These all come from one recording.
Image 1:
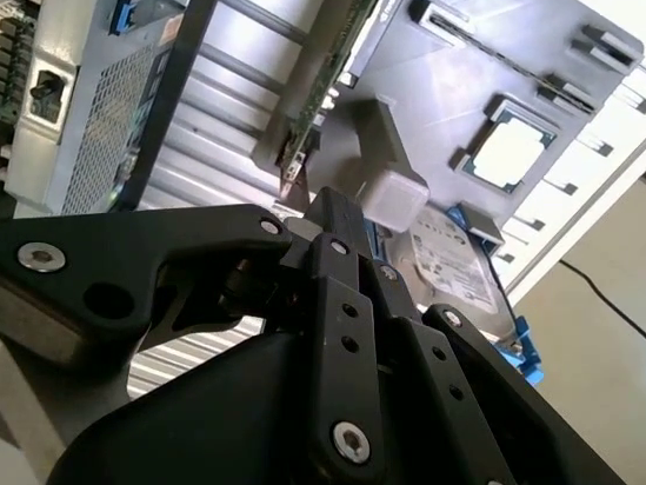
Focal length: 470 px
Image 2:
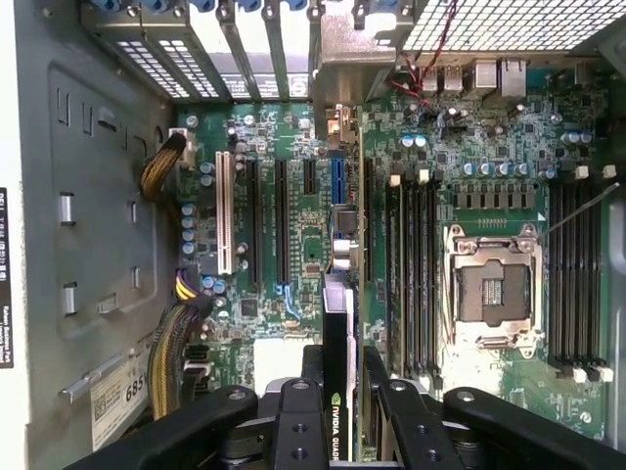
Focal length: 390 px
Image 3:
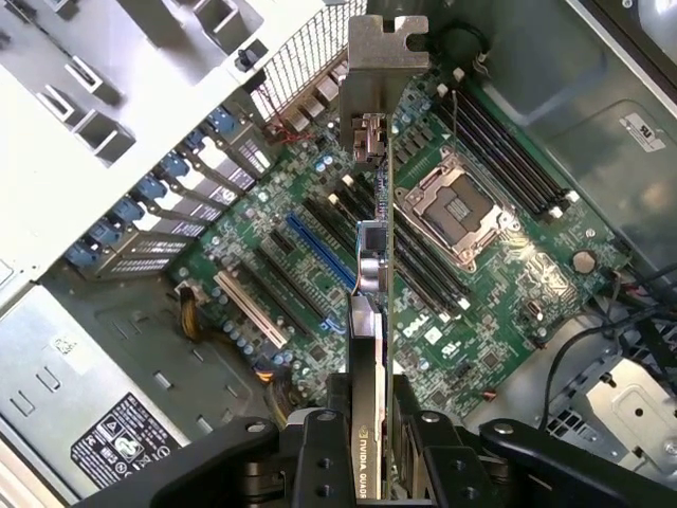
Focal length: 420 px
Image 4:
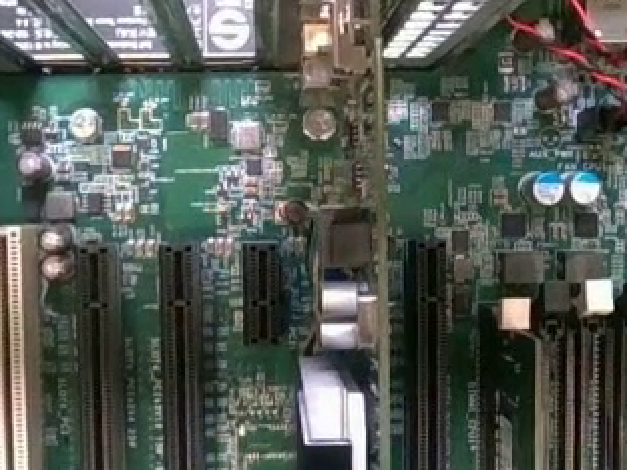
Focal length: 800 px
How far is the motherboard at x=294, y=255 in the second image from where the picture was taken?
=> 11 in
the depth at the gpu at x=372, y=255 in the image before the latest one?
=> 6 in
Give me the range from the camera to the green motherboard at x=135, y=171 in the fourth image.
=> 8 in
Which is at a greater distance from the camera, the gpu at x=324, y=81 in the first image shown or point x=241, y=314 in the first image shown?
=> the gpu at x=324, y=81 in the first image shown
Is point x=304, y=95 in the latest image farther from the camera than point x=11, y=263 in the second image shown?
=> yes
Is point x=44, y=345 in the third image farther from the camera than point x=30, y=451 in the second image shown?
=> yes
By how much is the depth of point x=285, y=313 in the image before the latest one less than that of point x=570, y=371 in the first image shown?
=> 57 in
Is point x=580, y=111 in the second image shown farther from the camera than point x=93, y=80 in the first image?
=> yes
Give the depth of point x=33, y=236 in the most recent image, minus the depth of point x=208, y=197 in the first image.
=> -8 in
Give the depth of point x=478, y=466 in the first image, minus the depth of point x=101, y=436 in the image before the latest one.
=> -7 in
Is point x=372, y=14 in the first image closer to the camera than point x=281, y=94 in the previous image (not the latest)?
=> yes
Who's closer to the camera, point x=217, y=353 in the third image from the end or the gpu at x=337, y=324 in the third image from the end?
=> the gpu at x=337, y=324 in the third image from the end
